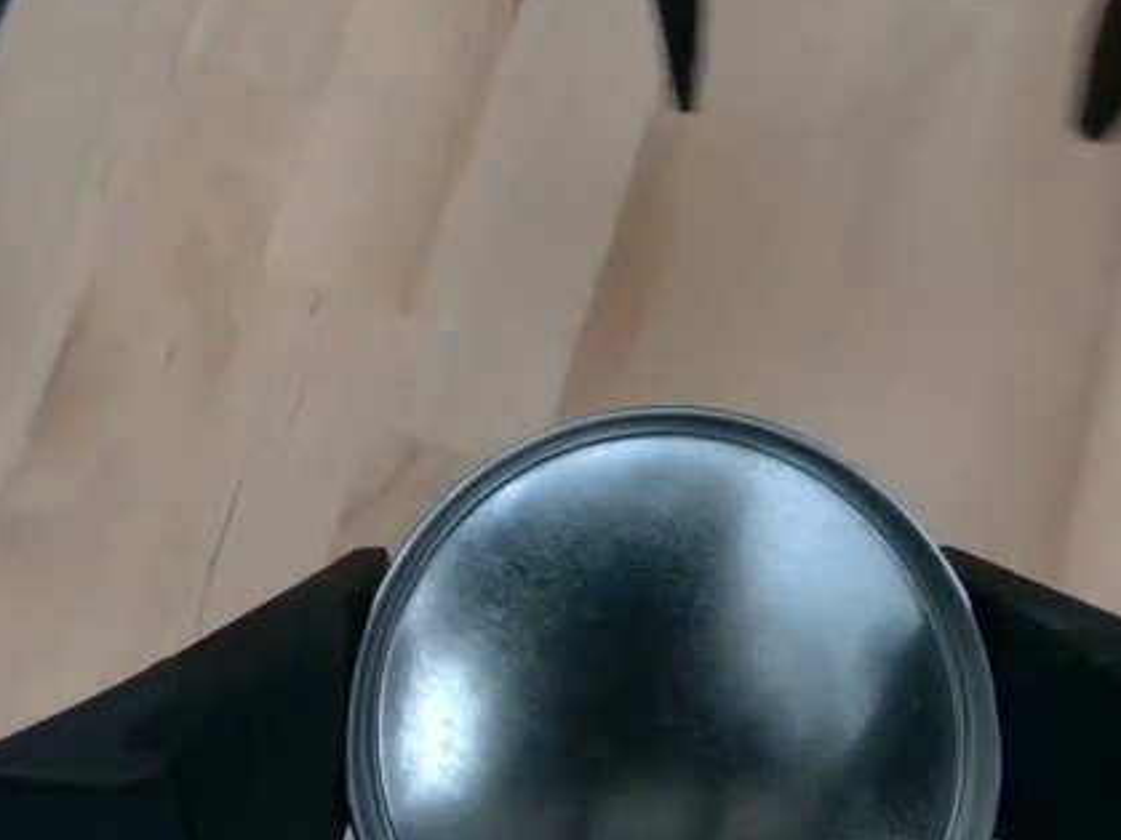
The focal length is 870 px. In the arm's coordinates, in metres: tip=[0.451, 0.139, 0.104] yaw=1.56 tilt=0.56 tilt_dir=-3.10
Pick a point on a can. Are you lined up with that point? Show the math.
Can: at (673, 702)
Spot straight below the gripper: (668, 582)
Gap right in the image ≈ 0.000 m
Gap up in the image ≈ -0.013 m
Image right, in the arm's axes = (cos(yaw), sin(yaw)) = (cos(1.56), sin(1.56)) = (0.011, 1.000)
Image up, in the arm's axes = (-sin(yaw), cos(yaw)) = (-1.000, 0.011)
Move = gap right × image right + gap up × image up = 0.000 × (0.011, 1.000) + (-0.013) × (-1.000, 0.011) = (0.013, 0.000) m
Target = tip + move = (0.451, 0.139) + (0.013, 0.000) = (0.464, 0.139) m
Length of the move = √(0.013² + 0.000²) = 0.013 m
Lined up (within 0.02 m)? 0.013 < 0.02, so yes
